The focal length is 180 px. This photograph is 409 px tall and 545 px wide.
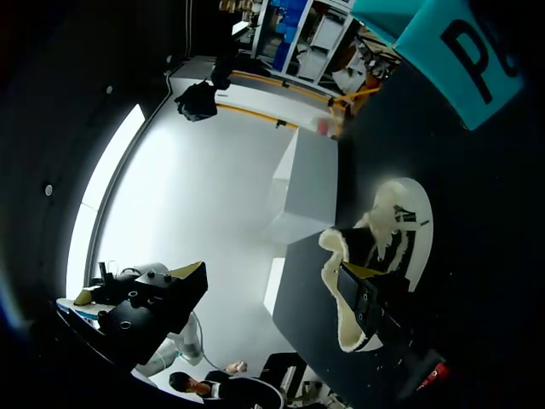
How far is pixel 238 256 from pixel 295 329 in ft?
3.954

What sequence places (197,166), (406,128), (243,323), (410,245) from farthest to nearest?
(197,166)
(243,323)
(406,128)
(410,245)

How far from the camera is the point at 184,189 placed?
163.2 cm

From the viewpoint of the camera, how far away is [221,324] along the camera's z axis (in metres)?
1.353

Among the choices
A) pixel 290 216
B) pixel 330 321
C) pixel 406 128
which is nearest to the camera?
pixel 406 128

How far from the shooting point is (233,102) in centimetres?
207.9

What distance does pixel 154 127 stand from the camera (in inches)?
69.70

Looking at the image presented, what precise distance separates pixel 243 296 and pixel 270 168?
129.7 centimetres

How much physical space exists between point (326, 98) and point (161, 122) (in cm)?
209.8

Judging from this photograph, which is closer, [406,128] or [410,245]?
[410,245]

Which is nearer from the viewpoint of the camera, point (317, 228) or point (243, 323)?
point (317, 228)

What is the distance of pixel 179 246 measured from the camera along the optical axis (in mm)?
1478

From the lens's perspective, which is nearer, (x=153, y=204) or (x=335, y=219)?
(x=335, y=219)

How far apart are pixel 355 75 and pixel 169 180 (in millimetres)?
2498

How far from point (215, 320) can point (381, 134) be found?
5.901 ft

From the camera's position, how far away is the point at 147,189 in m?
1.551

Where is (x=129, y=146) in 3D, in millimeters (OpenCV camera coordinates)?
(-1666, -647, 1493)

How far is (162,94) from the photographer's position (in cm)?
190.6

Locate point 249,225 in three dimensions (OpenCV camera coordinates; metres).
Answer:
(-0.225, 0.214, 1.666)

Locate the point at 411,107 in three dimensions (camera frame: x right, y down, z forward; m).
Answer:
(0.254, -0.174, 0.223)

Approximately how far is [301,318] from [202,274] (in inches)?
17.95

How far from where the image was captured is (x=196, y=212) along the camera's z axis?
159.8cm

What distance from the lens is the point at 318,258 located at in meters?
0.475
